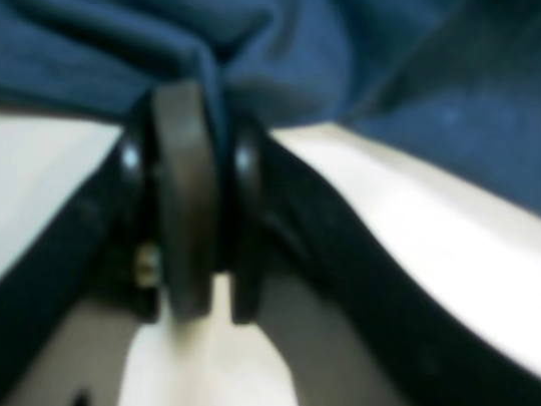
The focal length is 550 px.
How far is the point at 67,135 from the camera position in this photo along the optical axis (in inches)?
4.11

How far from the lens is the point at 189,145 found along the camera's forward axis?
0.091m

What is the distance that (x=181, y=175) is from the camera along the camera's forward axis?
91 millimetres

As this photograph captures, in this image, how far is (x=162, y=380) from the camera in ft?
0.385

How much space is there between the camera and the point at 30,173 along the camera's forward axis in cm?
10.6

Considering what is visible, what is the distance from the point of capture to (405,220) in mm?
120

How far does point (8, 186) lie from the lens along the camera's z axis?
10.6 cm

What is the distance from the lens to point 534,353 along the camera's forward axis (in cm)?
13.1

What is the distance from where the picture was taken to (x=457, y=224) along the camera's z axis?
122 mm
